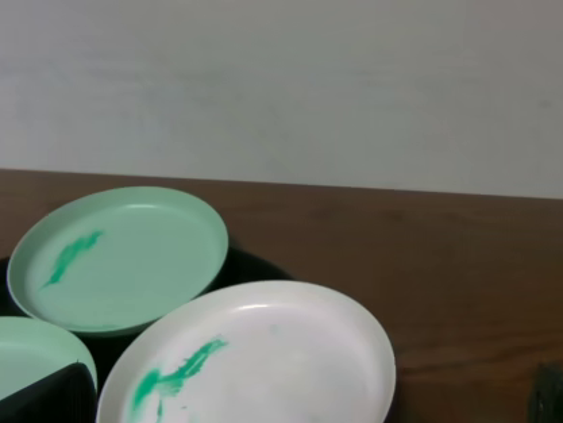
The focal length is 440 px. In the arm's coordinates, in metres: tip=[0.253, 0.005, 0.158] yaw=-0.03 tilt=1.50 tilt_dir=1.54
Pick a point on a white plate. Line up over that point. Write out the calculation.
White plate: at (254, 385)
Where the gripper would land: below the image
Error right in the image ≈ -0.033 m
Error up in the image ≈ 0.144 m
Image right, in the arm's axes = (cos(yaw), sin(yaw)) = (cos(-0.03), sin(-0.03)) = (1.000, -0.030)
Image up, in the arm's axes = (-sin(yaw), cos(yaw)) = (0.030, 1.000)
Move = error right × image right + error up × image up = -0.033 × (1.000, -0.030) + 0.144 × (0.030, 1.000) = (-0.029, 0.145) m
Goal = tip + move = (0.253, 0.005) + (-0.029, 0.145) = (0.224, 0.150) m
Distance to move = √((-0.029)² + 0.145²) = 0.148 m
Lined up to begin with (within 0.02 m)? 0.148 ≥ 0.02, so no
